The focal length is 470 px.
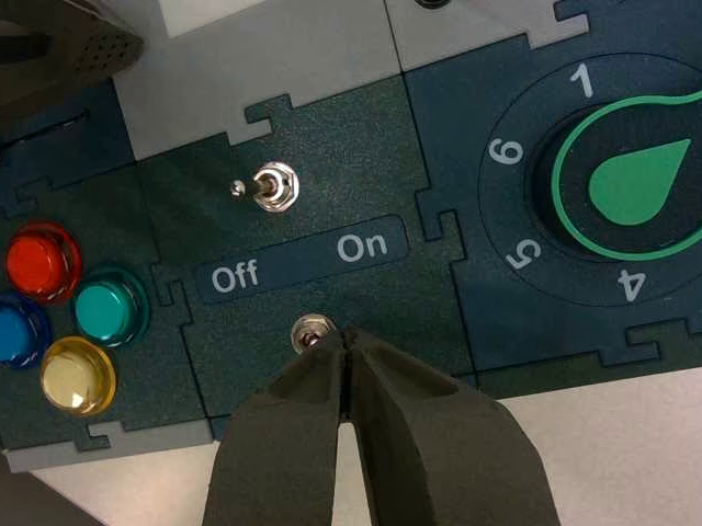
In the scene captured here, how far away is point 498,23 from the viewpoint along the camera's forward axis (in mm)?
143

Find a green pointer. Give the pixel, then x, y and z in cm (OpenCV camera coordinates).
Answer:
(637, 181), at (7.3, -2.1, 12.4)

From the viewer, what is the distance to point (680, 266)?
14.5 cm

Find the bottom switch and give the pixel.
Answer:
(312, 332)

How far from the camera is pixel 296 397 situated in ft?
0.287

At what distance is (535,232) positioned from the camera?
0.149 m

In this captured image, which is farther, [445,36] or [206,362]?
[206,362]

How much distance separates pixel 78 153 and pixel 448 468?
0.167 m

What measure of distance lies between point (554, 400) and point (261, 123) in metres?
0.135

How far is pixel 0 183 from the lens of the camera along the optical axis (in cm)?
17.3

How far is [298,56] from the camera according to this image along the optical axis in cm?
15.3

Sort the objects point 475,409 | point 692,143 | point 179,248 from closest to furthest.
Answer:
point 475,409 → point 692,143 → point 179,248

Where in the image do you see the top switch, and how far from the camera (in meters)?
(275, 186), 0.156 meters

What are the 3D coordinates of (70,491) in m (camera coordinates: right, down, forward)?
(-0.121, 0.099, 0.191)

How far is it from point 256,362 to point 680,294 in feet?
0.449

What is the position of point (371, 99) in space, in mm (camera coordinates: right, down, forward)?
(6, -53, 151)

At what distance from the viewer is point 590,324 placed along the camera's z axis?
5.92 inches

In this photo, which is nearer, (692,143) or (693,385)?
(692,143)

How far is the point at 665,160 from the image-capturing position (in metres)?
0.122
